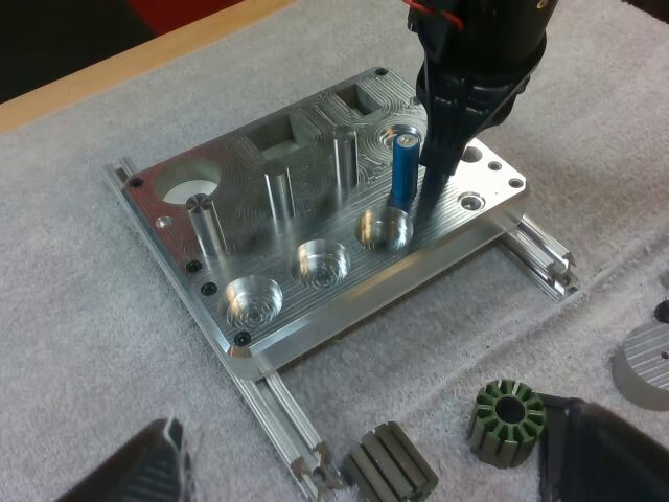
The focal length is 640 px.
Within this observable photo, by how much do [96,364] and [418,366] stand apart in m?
0.214

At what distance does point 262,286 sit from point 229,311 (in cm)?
2.6

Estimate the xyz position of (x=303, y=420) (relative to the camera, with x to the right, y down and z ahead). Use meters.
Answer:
(-0.026, 0.092, 0.371)

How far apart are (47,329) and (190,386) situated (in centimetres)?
11.6

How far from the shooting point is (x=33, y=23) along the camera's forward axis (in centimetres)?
86.1

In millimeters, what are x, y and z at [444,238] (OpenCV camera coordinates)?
(64, -16, 418)

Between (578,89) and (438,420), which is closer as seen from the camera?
(438,420)

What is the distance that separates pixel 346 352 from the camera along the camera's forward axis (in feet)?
1.397

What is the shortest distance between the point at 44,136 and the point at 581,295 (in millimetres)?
473

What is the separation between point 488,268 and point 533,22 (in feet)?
0.663

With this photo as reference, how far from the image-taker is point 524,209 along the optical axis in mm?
453

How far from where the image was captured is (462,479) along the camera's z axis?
1.223 feet

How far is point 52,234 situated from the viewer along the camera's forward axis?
50.1cm

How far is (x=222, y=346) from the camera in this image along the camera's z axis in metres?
0.372

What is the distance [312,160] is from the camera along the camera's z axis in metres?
0.464

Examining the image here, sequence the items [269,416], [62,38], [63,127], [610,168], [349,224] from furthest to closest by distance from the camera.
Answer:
[62,38]
[63,127]
[610,168]
[349,224]
[269,416]

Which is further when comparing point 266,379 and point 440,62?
point 266,379

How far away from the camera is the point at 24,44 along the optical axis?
2.857 feet

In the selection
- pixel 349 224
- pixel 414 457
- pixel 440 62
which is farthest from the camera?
pixel 349 224

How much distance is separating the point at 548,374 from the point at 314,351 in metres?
0.153

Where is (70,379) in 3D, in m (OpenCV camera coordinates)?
(-0.182, 0.077, 0.423)

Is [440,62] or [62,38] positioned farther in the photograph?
[62,38]

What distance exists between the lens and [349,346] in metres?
0.429
